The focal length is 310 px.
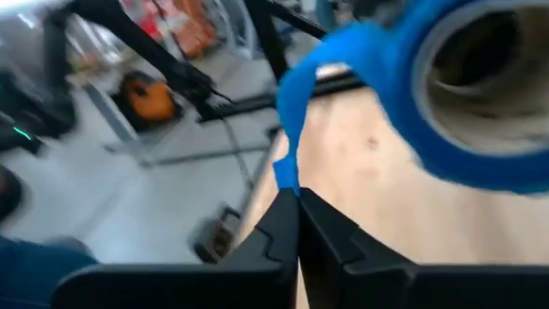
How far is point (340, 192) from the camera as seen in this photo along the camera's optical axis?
429 mm

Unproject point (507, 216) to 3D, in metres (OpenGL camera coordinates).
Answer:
(0.233, -0.062, -0.310)

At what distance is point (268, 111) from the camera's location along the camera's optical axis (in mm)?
764

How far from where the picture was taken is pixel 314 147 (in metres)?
0.54

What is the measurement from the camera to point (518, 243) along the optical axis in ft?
0.94

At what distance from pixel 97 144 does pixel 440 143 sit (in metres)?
4.18

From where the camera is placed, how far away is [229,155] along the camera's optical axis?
223.7cm

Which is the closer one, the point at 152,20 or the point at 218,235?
the point at 218,235

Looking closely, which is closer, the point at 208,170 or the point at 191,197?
the point at 191,197

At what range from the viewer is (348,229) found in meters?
0.07

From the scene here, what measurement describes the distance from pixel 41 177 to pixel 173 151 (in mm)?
2138

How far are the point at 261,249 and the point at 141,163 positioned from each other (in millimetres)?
2997

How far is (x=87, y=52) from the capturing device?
305.2 cm

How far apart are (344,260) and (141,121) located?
3494 mm

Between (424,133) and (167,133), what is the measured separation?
3286 mm

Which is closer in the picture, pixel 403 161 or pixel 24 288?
pixel 403 161

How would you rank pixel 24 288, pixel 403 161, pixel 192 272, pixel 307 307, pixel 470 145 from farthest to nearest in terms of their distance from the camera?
pixel 24 288 > pixel 403 161 > pixel 307 307 > pixel 470 145 > pixel 192 272

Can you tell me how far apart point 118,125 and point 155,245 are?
1.91m

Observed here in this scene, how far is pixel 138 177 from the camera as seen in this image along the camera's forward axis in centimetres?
257.5

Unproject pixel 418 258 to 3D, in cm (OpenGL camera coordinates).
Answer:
(14.4, -10.4, -30.9)

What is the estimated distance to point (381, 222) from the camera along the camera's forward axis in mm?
362

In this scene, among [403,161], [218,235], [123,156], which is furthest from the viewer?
[123,156]

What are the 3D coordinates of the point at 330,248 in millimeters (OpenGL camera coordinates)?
(12, -20, -67)
